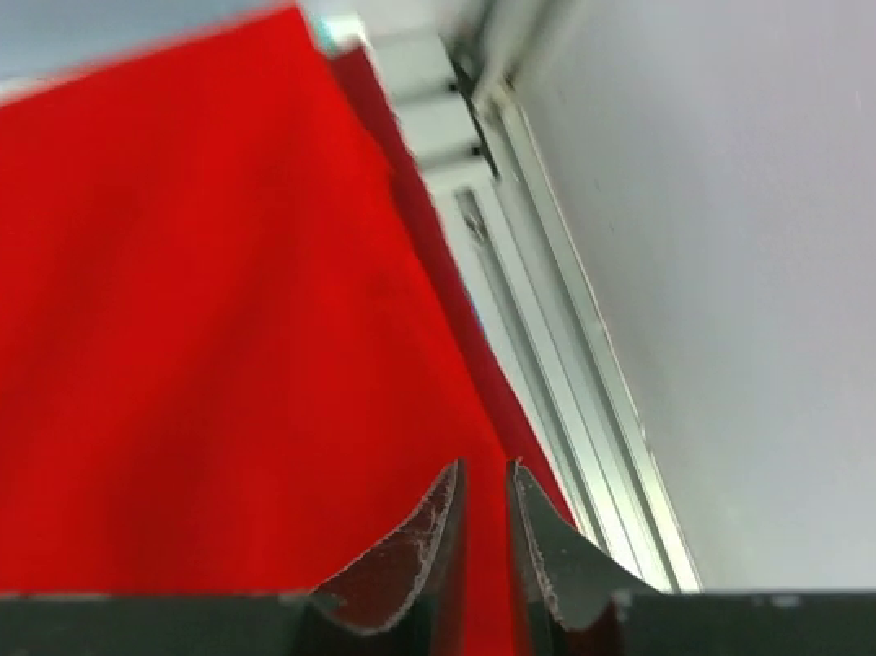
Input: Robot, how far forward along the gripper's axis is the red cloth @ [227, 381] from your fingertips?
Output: Around 0.023 meters.
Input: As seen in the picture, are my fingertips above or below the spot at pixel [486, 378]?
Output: Below.
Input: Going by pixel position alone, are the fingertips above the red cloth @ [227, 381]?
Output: No.
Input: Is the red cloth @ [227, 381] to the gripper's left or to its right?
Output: Left.
